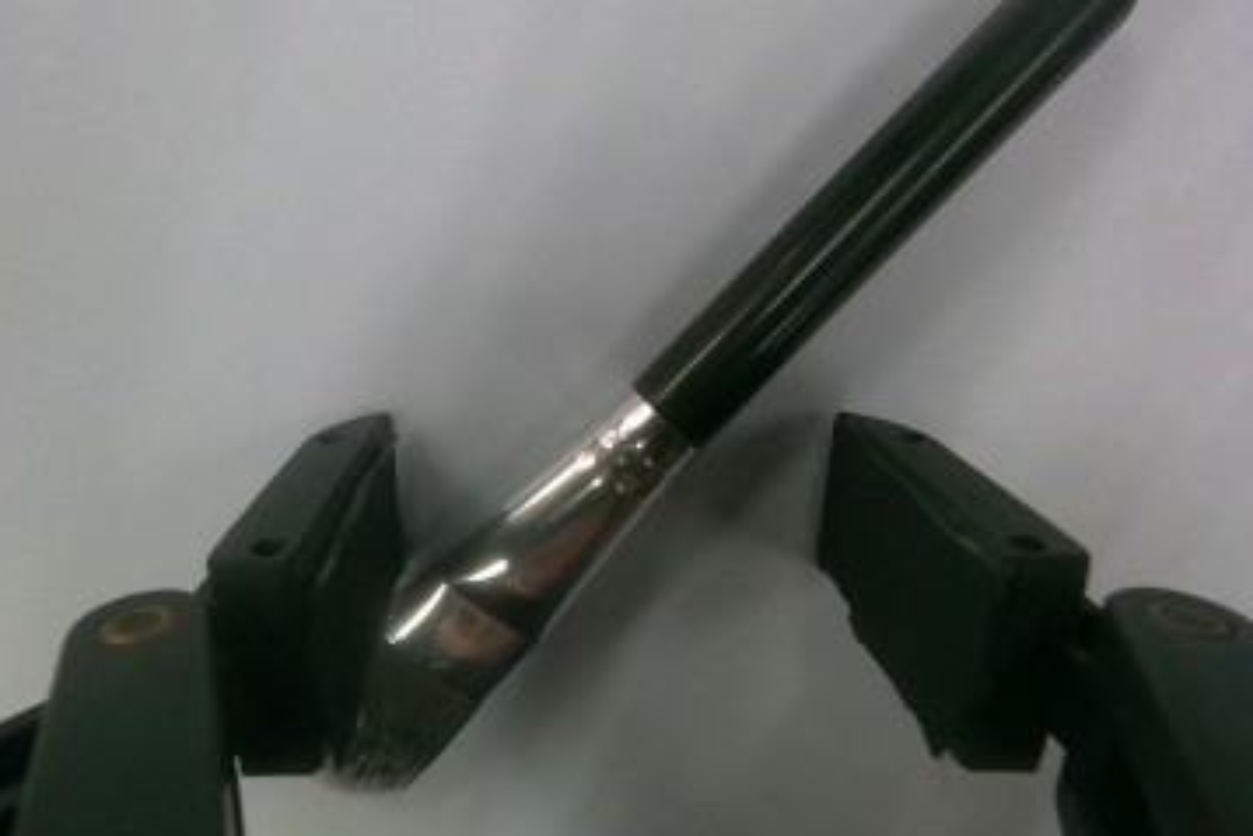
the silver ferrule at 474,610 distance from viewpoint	3.3 in
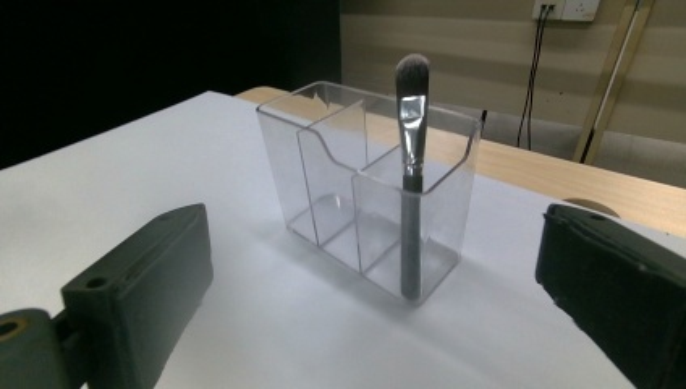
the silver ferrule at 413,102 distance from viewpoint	7.9 in
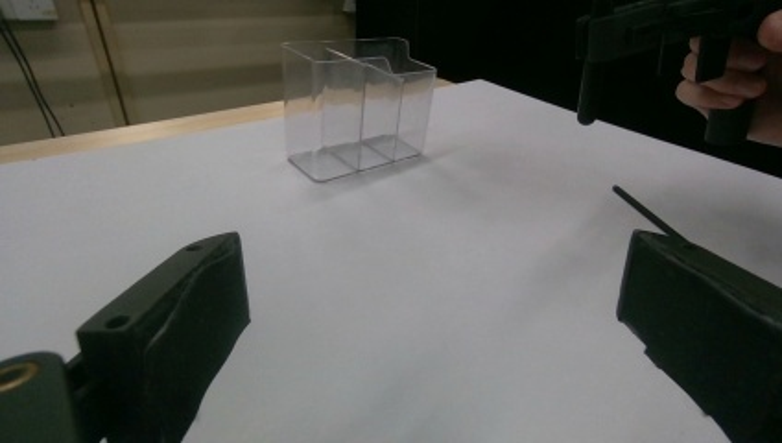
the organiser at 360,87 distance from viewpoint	12.4 in
